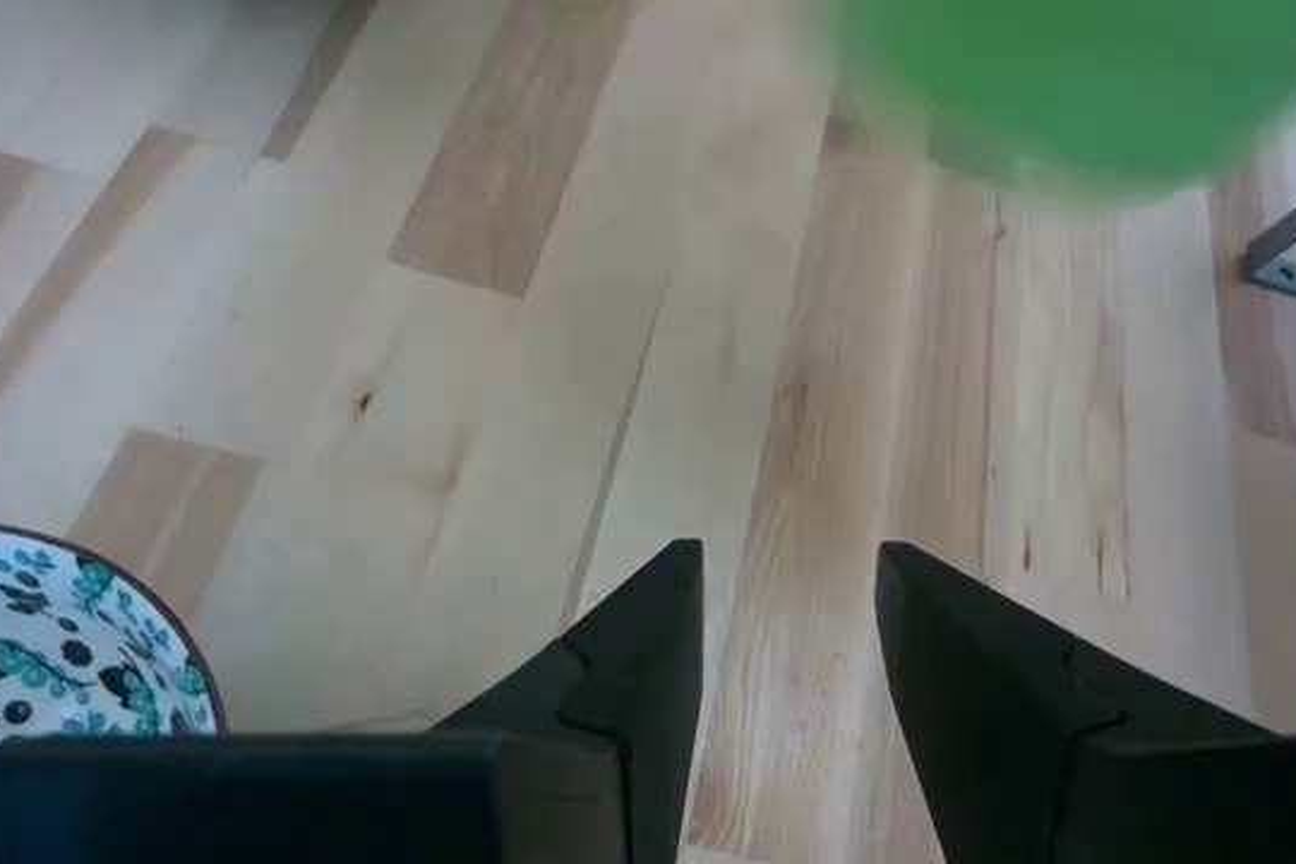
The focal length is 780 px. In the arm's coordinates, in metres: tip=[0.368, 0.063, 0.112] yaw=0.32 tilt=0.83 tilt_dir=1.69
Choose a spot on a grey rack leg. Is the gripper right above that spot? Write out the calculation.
Grey rack leg: pixel (1285, 277)
Spot straight below the gripper: (665, 688)
Gap right in the picture ~ 0.259 m
Gap up in the picture ~ 0.172 m
Picture right, in the arm's axes = (cos(yaw), sin(yaw)) = (cos(0.32), sin(0.32)) = (0.949, 0.315)
Picture up, in the arm's axes = (-sin(yaw), cos(yaw)) = (-0.315, 0.949)
Move = gap right * picture right + gap up * picture up = 0.259 * (0.949, 0.315) + 0.172 * (-0.315, 0.949) = (0.192, 0.245) m
New position = tip + move = (0.368, 0.063) + (0.192, 0.245) = (0.560, 0.308) m
Distance to move = sqrt(0.192**2 + 0.245**2) = 0.311 m
Lined up (within 0.02 m)? 0.311 >= 0.02, so no
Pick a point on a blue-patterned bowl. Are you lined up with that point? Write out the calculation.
Blue-patterned bowl: pixel (75, 661)
Spot straight below the gripper: (665, 688)
Gap right in the picture ~ -0.136 m
Gap up in the picture ~ -0.001 m
Picture right, in the arm's axes = (cos(yaw), sin(yaw)) = (cos(0.32), sin(0.32)) = (0.949, 0.315)
Picture up, in the arm's axes = (-sin(yaw), cos(yaw)) = (-0.315, 0.949)
Move = gap right * picture right + gap up * picture up = -0.136 * (0.949, 0.315) + (-0.001) * (-0.315, 0.949) = (-0.129, -0.044) m
New position = tip + move = (0.368, 0.063) + (-0.129, -0.044) = (0.239, 0.019) m
Distance to move = sqrt((-0.129)**2 + (-0.044)**2) = 0.136 m
Lined up (within 0.02 m)? 0.136 >= 0.02, so no
